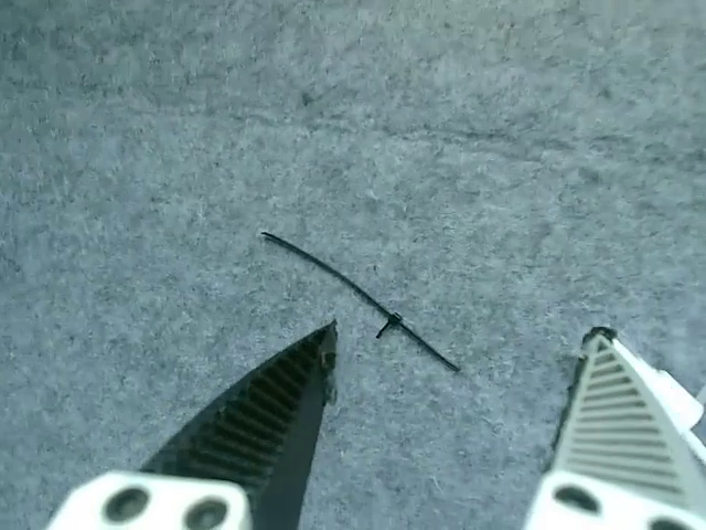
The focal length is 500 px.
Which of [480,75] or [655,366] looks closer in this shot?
[655,366]

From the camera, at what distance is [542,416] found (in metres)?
0.20

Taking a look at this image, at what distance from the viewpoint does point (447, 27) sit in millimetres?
214

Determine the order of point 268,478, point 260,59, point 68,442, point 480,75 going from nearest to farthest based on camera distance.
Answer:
point 268,478, point 480,75, point 260,59, point 68,442

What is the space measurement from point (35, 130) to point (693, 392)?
0.34 meters

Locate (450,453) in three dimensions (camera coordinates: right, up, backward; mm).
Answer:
(42, -80, -211)

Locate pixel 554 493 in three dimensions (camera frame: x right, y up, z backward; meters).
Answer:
(0.029, -0.033, -0.072)

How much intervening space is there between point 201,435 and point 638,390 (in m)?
0.08

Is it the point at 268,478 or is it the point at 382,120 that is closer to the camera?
the point at 268,478

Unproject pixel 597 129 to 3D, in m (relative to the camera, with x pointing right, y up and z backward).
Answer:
(0.096, 0.052, -0.195)

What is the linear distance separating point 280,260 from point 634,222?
149 millimetres

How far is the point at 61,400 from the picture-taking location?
0.28 metres

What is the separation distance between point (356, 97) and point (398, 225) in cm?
6.2

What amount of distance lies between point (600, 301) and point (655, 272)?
2.2cm

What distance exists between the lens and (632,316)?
0.624 ft

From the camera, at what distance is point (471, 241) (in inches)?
8.22

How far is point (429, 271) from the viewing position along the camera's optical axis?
214mm

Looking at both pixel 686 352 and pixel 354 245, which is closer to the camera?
pixel 686 352

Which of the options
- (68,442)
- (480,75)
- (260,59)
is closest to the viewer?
(480,75)

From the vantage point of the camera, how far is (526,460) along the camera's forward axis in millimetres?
202

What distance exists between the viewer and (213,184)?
248mm

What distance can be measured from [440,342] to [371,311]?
0.109 feet

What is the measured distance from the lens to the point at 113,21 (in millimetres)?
269
